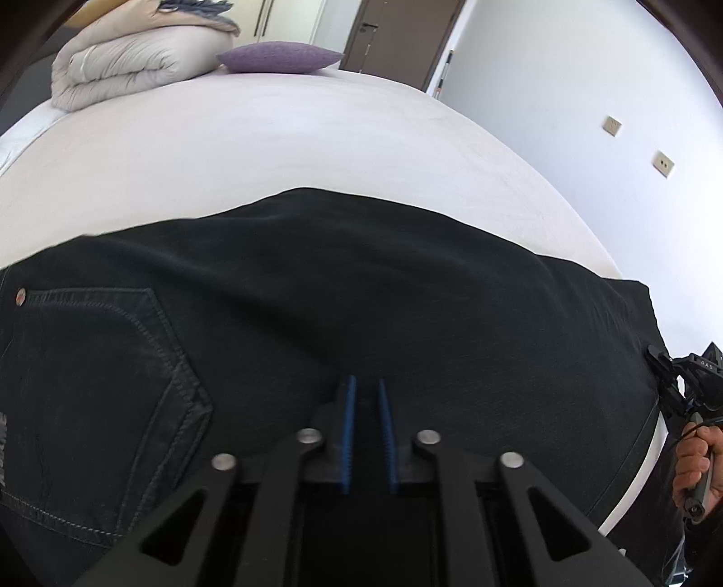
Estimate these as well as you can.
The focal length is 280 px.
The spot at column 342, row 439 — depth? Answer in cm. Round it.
I'd estimate 8 centimeters.

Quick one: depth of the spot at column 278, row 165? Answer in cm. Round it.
Depth: 24 centimeters.

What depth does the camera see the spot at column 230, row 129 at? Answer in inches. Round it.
11 inches or so.

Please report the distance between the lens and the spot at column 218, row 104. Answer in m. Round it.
0.35 meters, roughly.

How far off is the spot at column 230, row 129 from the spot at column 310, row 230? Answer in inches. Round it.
That's roughly 11 inches.

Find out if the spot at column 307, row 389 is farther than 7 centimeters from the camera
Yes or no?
Yes.

